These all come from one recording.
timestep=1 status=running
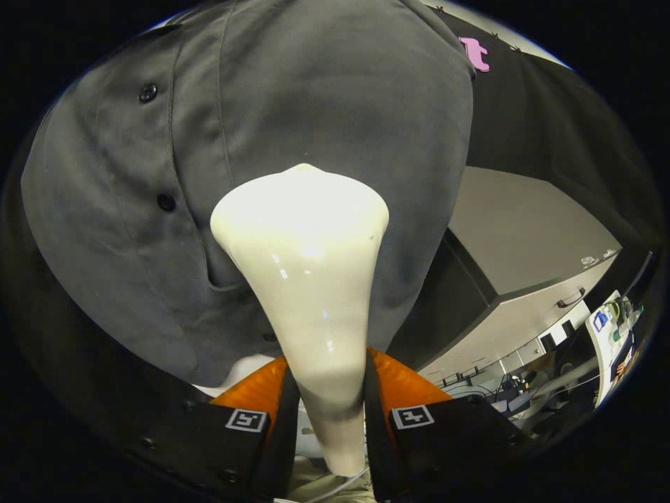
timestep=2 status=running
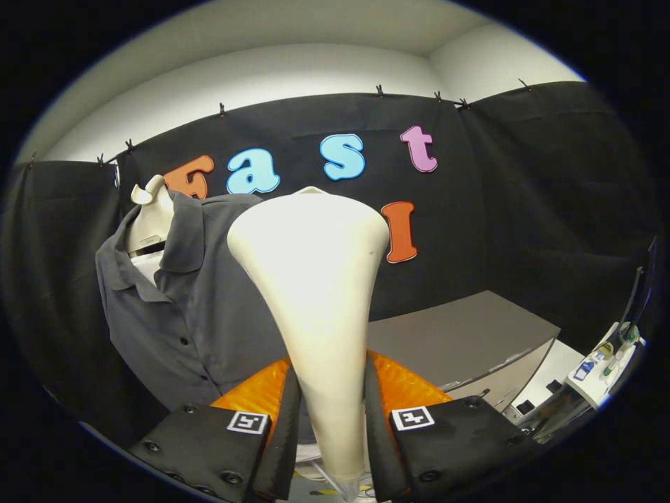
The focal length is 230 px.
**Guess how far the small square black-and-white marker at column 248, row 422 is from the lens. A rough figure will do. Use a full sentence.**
The small square black-and-white marker at column 248, row 422 lies at roughly 55 mm from the camera.

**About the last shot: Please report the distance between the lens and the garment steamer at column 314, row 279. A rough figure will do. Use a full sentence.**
In camera coordinates, the garment steamer at column 314, row 279 has a depth of 112 mm.

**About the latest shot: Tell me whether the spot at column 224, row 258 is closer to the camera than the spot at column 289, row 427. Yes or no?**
no

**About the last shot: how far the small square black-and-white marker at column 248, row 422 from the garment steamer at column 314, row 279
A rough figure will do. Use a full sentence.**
The distance from the small square black-and-white marker at column 248, row 422 to the garment steamer at column 314, row 279 is 81 mm.

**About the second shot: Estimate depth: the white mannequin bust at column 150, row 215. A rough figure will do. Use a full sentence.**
The camera depth at the white mannequin bust at column 150, row 215 is 326 mm.

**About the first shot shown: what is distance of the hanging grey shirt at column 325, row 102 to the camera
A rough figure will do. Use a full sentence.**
Seen from the camera, the hanging grey shirt at column 325, row 102 lies at a depth of 116 mm.

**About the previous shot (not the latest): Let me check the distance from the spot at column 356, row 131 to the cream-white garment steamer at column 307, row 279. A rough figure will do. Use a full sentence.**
The vector from the spot at column 356, row 131 to the cream-white garment steamer at column 307, row 279 has a length of 111 mm.

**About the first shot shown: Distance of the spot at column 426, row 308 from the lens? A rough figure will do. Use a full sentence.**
The camera sees the spot at column 426, row 308 at a depth of 259 mm.

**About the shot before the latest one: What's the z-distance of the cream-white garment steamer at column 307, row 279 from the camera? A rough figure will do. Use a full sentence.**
Relative to the camera, the cream-white garment steamer at column 307, row 279 sits at a depth of 112 mm.

